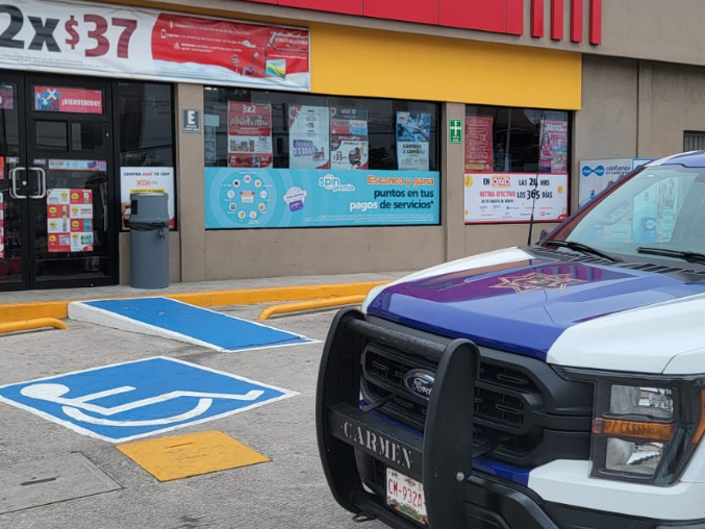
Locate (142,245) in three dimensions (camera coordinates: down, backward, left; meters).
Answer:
(-0.25, -11.86, 2.72)

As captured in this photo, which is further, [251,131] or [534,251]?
[251,131]

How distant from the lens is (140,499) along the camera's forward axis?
4.82 m

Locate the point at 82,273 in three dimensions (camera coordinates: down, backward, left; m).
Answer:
(0.11, -12.14, 3.57)

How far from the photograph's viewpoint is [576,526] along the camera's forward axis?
117 inches

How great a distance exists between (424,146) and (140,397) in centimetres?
899

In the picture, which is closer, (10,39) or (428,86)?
(10,39)

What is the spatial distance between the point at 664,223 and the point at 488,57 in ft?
37.5

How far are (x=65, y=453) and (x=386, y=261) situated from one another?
9.55 m

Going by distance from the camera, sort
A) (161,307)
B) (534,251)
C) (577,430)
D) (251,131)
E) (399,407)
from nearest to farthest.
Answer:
1. (577,430)
2. (399,407)
3. (534,251)
4. (161,307)
5. (251,131)

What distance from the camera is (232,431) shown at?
6104 mm

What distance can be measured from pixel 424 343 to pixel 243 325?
6.55 meters

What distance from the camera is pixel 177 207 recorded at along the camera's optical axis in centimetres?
1263

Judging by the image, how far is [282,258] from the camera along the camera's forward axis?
44.7ft

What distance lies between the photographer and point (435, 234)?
1513 cm

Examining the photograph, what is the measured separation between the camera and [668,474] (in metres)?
2.91

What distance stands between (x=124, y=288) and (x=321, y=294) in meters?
2.57

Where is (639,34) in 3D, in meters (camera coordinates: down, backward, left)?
(-4.22, -16.82, -5.29)

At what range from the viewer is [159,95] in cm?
1254

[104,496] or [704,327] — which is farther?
[104,496]

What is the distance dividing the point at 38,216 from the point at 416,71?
6.28 metres

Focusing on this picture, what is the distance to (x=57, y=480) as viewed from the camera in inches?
200

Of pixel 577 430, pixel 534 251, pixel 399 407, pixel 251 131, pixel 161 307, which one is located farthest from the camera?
pixel 251 131
